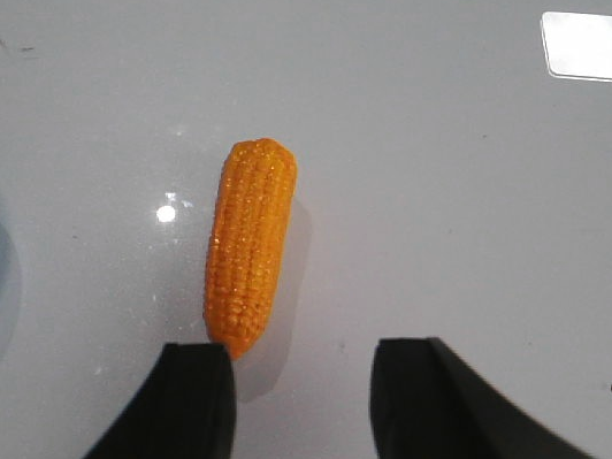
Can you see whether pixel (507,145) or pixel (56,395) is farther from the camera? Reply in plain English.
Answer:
It would be pixel (507,145).
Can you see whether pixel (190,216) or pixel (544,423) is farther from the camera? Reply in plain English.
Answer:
It would be pixel (190,216).
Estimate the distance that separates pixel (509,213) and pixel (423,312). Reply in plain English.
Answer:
Somewhere around 94 millimeters.
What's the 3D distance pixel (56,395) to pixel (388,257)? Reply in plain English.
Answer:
208 millimeters
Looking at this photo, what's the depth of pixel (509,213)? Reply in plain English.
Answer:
Roughly 378 millimeters.
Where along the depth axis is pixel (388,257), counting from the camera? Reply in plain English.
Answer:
359 millimeters from the camera.
